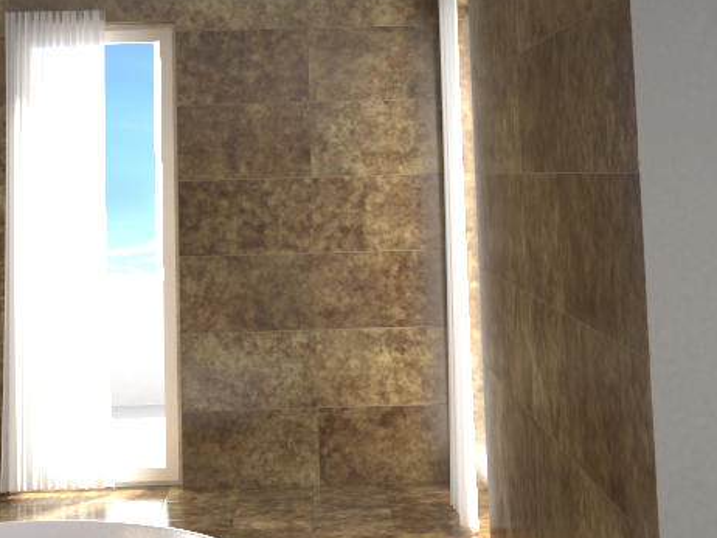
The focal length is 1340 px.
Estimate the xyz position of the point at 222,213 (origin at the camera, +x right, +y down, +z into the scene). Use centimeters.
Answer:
(-64, -27, 641)

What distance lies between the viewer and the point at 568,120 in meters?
3.29

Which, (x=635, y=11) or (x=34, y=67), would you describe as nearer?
(x=635, y=11)

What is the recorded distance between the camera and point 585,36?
119 inches

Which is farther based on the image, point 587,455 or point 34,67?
point 34,67

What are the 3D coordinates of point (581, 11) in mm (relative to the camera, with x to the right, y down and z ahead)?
(516, -592, 3061)

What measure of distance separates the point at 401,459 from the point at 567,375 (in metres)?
3.07

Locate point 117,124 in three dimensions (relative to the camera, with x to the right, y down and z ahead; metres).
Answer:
(-3.99, -2.38, 22.05)

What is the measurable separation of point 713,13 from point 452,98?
2.95 metres

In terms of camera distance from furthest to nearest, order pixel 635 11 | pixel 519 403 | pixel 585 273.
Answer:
pixel 519 403
pixel 585 273
pixel 635 11

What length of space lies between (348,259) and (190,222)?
0.77m

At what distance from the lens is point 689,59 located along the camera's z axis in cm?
261

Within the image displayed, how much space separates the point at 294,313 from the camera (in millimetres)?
6451

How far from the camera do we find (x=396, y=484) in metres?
6.51

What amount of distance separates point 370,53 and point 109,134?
1619cm

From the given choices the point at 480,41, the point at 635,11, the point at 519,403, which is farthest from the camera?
the point at 480,41

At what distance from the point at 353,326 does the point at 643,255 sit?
388 cm

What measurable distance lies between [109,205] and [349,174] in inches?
636

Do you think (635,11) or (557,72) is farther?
(557,72)

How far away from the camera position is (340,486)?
651cm

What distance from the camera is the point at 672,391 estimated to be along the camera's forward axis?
2.65 meters

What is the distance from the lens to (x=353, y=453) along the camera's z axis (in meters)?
6.51

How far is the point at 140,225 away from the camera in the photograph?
2240cm
